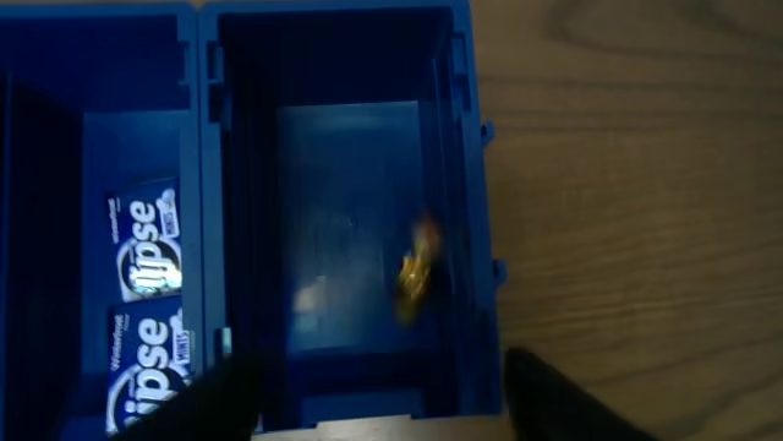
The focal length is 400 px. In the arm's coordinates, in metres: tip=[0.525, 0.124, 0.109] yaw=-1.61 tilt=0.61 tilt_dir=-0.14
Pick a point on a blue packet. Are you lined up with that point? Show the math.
Blue packet: at (142, 206)
Spot straight below the gripper: (375, 305)
Gap right in the image ~ -0.110 m
Gap up in the image ~ 0.046 m
Image right, in the arm's axes = (cos(yaw), sin(yaw)) = (cos(-1.61), sin(-1.61)) = (-0.039, -0.999)
Image up, in the arm's axes = (-sin(yaw), cos(yaw)) = (0.999, -0.039)
Move = gap right * image right + gap up * image up = -0.110 * (-0.039, -0.999) + 0.046 * (0.999, -0.039) = (0.050, 0.108) m
Target = tip + move = (0.525, 0.124) + (0.050, 0.108) = (0.575, 0.232) m
Length of the move = sqrt(0.050**2 + 0.108**2) = 0.119 m
Lined up (within 0.02 m)? 0.119 >= 0.02, so no
